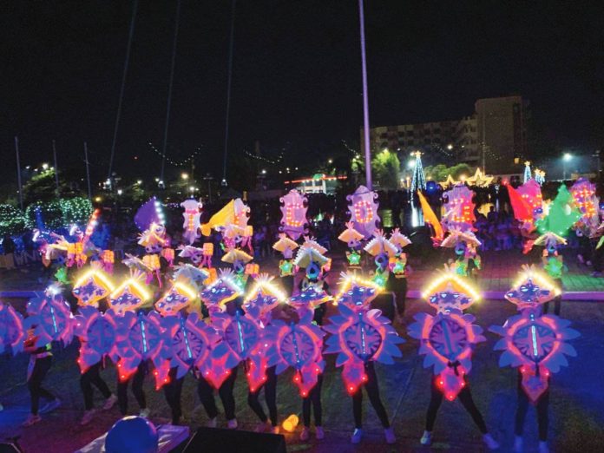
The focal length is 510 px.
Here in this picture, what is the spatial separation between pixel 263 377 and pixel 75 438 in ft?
7.87

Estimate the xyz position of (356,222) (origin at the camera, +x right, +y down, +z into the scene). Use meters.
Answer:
(1.37, -0.10, 12.78)

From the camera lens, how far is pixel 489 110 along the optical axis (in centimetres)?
5922

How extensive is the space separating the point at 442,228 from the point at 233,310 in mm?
6512

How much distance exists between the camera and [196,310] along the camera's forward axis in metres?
7.67

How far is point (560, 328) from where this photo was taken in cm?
474

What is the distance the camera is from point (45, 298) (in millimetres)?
6535

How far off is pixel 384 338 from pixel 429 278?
336 inches

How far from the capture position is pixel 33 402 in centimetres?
636

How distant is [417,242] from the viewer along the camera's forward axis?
15.4m

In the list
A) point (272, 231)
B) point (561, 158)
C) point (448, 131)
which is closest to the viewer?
point (272, 231)

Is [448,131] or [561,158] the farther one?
[448,131]

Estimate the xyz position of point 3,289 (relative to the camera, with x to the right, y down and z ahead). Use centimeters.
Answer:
(-914, 193, 1552)

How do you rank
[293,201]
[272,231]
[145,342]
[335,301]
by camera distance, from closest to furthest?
[145,342] < [335,301] < [293,201] < [272,231]

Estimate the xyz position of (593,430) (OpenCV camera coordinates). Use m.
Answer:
(3.00, 2.10, 5.21)

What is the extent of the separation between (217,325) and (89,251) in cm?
848

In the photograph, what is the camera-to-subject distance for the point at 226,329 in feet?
18.1

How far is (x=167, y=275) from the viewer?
1291cm

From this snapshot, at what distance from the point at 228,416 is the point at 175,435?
1923mm

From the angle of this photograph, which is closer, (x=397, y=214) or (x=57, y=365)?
(x=57, y=365)

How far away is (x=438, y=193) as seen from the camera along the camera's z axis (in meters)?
23.1

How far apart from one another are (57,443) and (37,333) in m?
1.32
